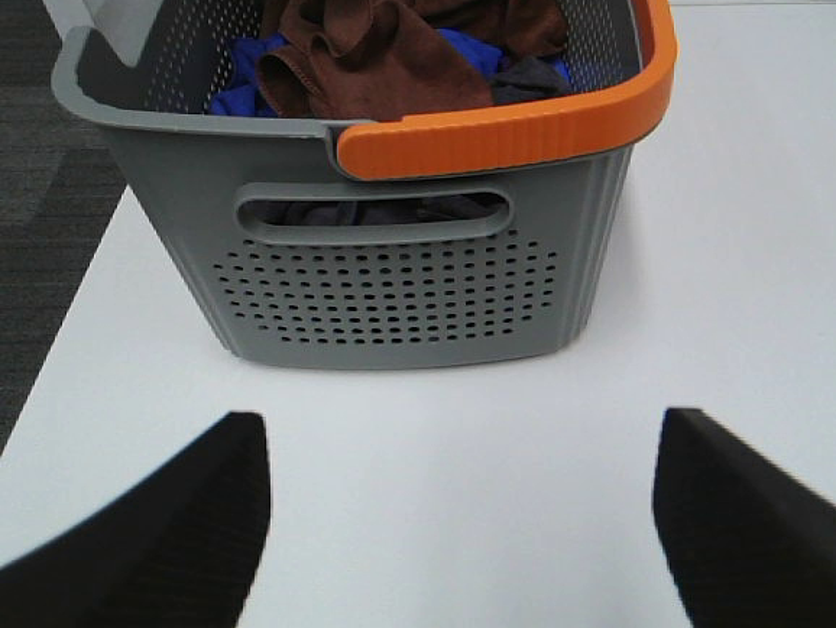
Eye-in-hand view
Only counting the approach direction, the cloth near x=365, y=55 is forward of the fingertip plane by 0.34 m.
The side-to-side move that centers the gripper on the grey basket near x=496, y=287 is 0.02 m right.
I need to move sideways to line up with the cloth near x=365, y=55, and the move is 0.05 m left.
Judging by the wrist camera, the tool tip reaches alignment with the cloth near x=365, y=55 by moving up.
